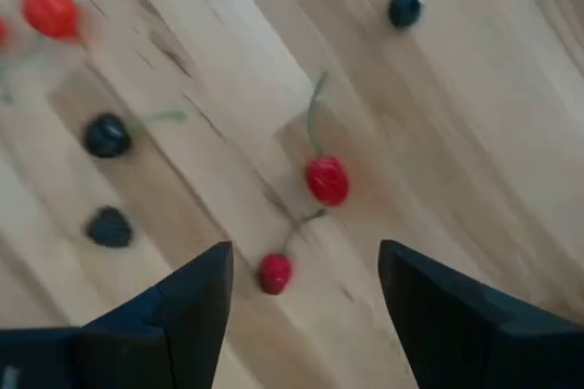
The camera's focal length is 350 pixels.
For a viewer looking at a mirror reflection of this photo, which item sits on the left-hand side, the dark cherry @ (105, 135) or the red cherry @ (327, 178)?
The red cherry
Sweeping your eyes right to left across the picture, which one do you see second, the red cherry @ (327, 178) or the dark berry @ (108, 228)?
The dark berry
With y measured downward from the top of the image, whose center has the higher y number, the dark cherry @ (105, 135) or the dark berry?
The dark berry
